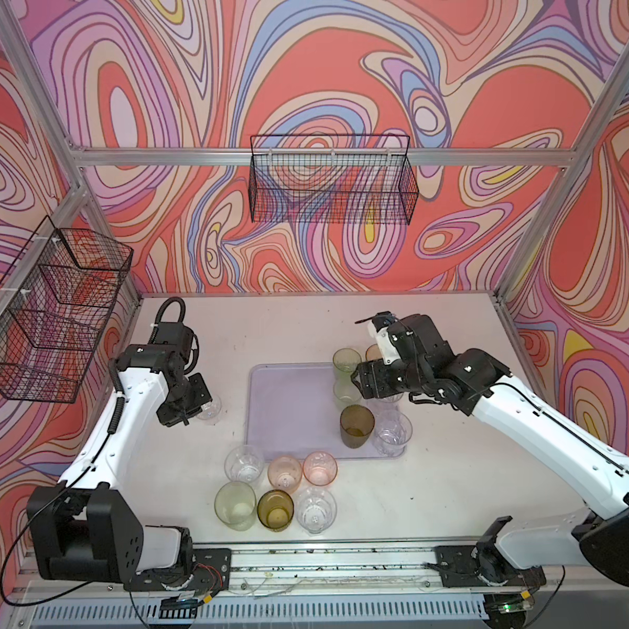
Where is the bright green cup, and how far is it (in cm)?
(346, 359), 98.0 cm
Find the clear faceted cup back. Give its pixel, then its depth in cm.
(394, 432), 92.0 cm
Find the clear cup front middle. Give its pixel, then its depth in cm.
(317, 508), 82.4 cm
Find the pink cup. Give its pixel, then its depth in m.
(320, 468), 0.870 m
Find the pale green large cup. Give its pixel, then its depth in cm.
(234, 503), 83.2 cm
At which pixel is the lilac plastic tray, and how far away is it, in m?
(291, 409), 0.963 m
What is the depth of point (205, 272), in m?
1.207
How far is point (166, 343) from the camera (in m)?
0.648
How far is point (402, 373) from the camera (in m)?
0.635
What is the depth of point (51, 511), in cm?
39.8
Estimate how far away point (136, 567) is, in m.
0.461
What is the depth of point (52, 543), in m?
0.410
